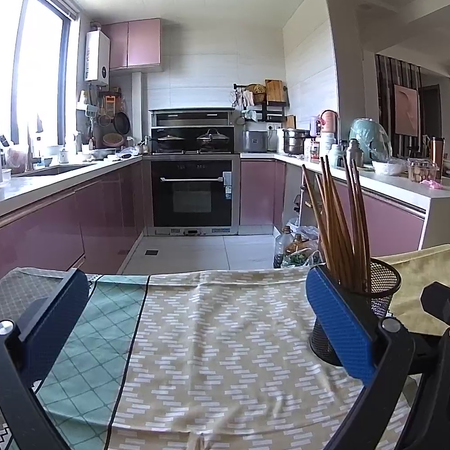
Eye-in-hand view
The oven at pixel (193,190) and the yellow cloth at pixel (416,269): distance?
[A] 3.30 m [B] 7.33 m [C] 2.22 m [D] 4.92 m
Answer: [C] 2.22 m
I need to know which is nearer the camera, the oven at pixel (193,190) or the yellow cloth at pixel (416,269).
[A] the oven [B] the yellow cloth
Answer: [B] the yellow cloth
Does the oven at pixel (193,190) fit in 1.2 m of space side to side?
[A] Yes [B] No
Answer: [A] Yes
